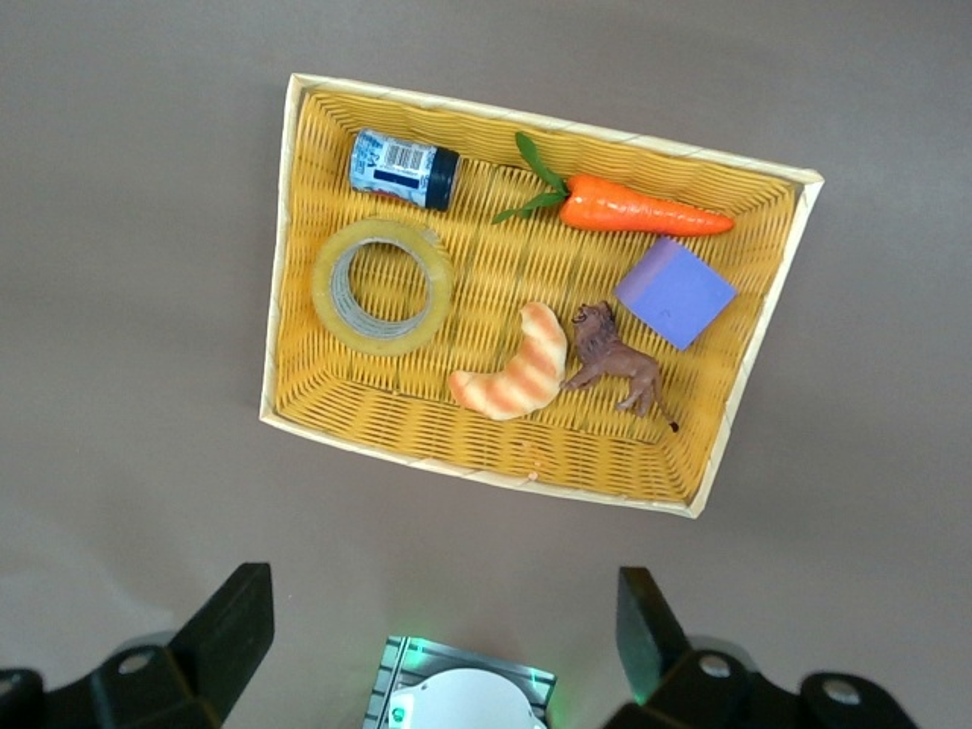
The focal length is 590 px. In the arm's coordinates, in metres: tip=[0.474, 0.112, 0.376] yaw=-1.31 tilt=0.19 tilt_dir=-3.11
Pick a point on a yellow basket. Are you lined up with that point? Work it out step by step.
Yellow basket: pixel (389, 409)
Spot straight below the gripper: (491, 309)
Error right in the picture ≈ -0.092 m
Error up in the picture ≈ -0.088 m
Picture right, in the arm's axes = (cos(yaw), sin(yaw)) = (cos(-1.31), sin(-1.31)) = (0.258, -0.966)
Picture up, in the arm's axes = (-sin(yaw), cos(yaw)) = (0.966, 0.258)
Move = error right × picture right + error up × picture up = -0.092 × (0.258, -0.966) + (-0.088) × (0.966, 0.258) = (-0.109, 0.066) m
New position = tip + move = (0.474, 0.112) + (-0.109, 0.066) = (0.365, 0.178) m
Length of the move = √((-0.109)² + 0.066²) = 0.127 m
Lined up (within 0.02 m)? 0.127 ≥ 0.02, so no
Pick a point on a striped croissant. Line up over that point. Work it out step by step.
Striped croissant: pixel (524, 388)
Spot straight below the gripper: (491, 309)
Error right in the picture ≈ 0.030 m
Error up in the picture ≈ -0.060 m
Picture right, in the arm's axes = (cos(yaw), sin(yaw)) = (cos(-1.31), sin(-1.31)) = (0.258, -0.966)
Picture up, in the arm's axes = (-sin(yaw), cos(yaw)) = (0.966, 0.258)
Move = error right × picture right + error up × picture up = 0.030 × (0.258, -0.966) + (-0.060) × (0.966, 0.258) = (-0.050, -0.044) m
New position = tip + move = (0.474, 0.112) + (-0.050, -0.044) = (0.424, 0.068) m
Length of the move = √((-0.050)² + (-0.044)²) = 0.067 m
Already lined up (within 0.02 m)? 0.067 ≥ 0.02, so no
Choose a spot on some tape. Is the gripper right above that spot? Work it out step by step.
Tape: pixel (366, 333)
Spot straight below the gripper: (491, 309)
Error right in the picture ≈ -0.101 m
Error up in the picture ≈ -0.011 m
Picture right, in the arm's axes = (cos(yaw), sin(yaw)) = (cos(-1.31), sin(-1.31)) = (0.258, -0.966)
Picture up, in the arm's axes = (-sin(yaw), cos(yaw)) = (0.966, 0.258)
Move = error right × picture right + error up × picture up = -0.101 × (0.258, -0.966) + (-0.011) × (0.966, 0.258) = (-0.037, 0.095) m
New position = tip + move = (0.474, 0.112) + (-0.037, 0.095) = (0.437, 0.207) m
Length of the move = √((-0.037)² + 0.095²) = 0.102 m
Lined up (within 0.02 m)? 0.102 ≥ 0.02, so no
